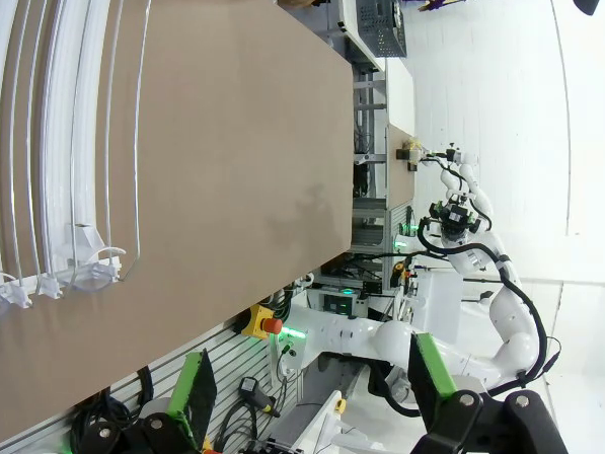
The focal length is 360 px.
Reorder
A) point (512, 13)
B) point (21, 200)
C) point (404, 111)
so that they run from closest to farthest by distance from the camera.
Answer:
point (21, 200), point (404, 111), point (512, 13)

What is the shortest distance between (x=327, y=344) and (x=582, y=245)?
150.94 inches

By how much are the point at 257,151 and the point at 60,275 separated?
0.422 m

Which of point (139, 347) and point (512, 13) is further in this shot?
point (512, 13)

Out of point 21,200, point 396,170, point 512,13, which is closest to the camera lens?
point 21,200

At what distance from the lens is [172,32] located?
1.406 feet

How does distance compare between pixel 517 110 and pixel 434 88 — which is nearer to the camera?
pixel 517 110

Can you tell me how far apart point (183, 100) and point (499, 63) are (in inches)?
169.73

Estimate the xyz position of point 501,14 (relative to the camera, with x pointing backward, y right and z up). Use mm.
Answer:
(-3429, 2359, 2584)

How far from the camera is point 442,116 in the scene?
12.959 ft

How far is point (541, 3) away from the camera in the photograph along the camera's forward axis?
314.6cm

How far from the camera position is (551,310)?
3.491m

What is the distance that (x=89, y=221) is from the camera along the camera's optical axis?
0.342m

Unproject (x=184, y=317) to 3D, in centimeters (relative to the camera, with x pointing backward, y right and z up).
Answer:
(-49.9, -17.0, -12.9)

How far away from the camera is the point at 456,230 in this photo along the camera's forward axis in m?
0.990

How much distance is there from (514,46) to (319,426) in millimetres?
4379

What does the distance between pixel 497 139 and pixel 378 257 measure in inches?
88.48

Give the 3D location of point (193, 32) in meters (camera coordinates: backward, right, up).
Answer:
(-0.464, -0.156, 0.282)

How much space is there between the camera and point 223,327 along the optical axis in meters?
0.810

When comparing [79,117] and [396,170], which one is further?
[396,170]

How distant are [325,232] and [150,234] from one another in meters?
0.605

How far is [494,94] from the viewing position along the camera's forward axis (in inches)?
143.29

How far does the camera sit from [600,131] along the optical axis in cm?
306.7
